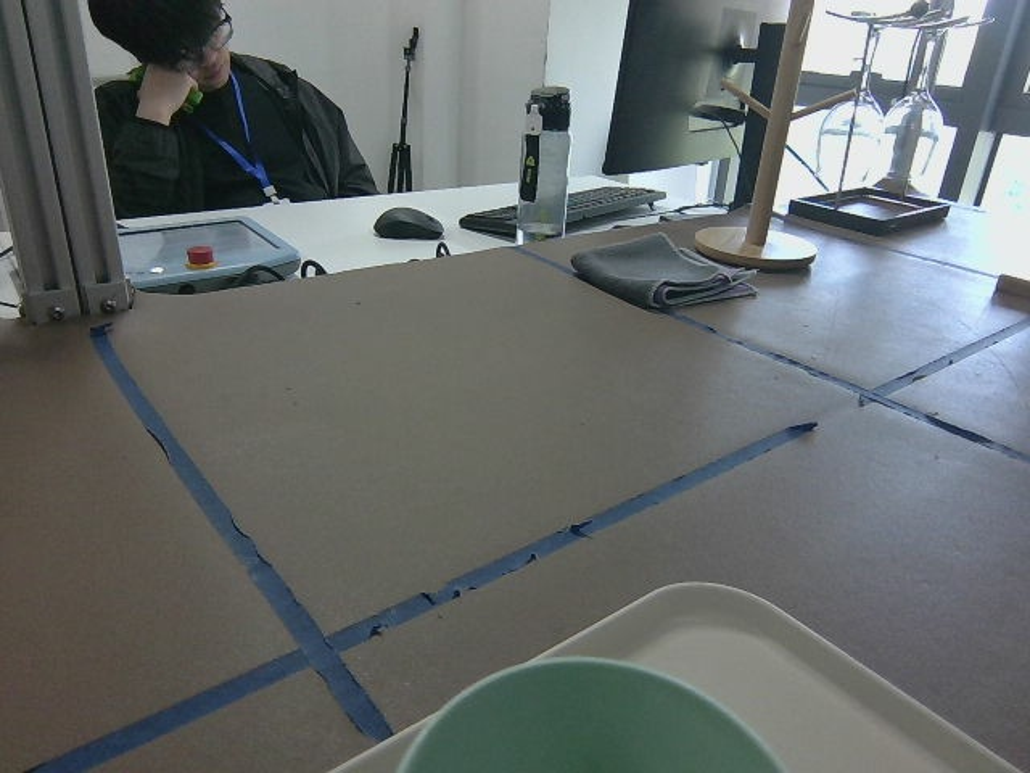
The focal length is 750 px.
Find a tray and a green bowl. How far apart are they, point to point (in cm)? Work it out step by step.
Tray: pixel (871, 210), depth ≈ 99.3 cm
Green bowl: pixel (609, 707), depth ≈ 20.3 cm
Offset across the image ≈ 55.3 cm
Depth offset = 99.3 - 20.3 = 79.0 cm
Total distance = √(offset across the image² + depth offset²) = √(55.3² + 79.0²) = 96.4 cm
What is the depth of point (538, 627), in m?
0.291
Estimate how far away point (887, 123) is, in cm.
107.1
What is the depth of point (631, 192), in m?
1.485
